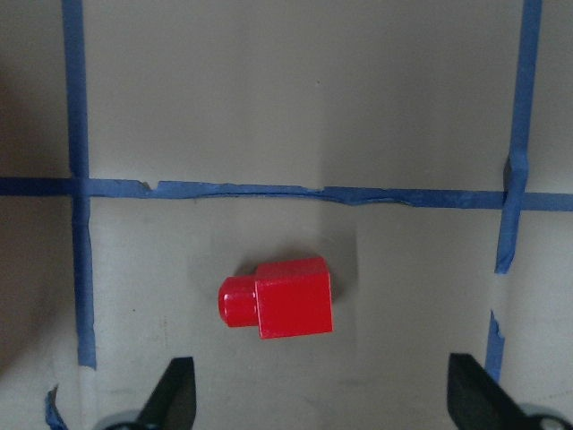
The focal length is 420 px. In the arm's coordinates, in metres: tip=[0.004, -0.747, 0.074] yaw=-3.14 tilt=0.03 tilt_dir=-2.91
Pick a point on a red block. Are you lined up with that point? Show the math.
Red block: at (285, 299)
Going straight down, the gripper lands at: (309, 322)
Error right in the image ≈ -0.011 m
Error up in the image ≈ 0.012 m
Image right, in the arm's axes = (cos(yaw), sin(yaw)) = (cos(-3.14), sin(-3.14)) = (-1.000, -0.002)
Image up, in the arm's axes = (-sin(yaw), cos(yaw)) = (0.002, -1.000)
Move = error right × image right + error up × image up = -0.011 × (-1.000, -0.002) + 0.012 × (0.002, -1.000) = (0.011, -0.012) m
Target = tip + move = (0.004, -0.747) + (0.011, -0.012) = (0.015, -0.759) m
Distance to move = √(0.011² + (-0.012)²) = 0.016 m
Lined up (within 0.02 m)? 0.016 < 0.02, so yes
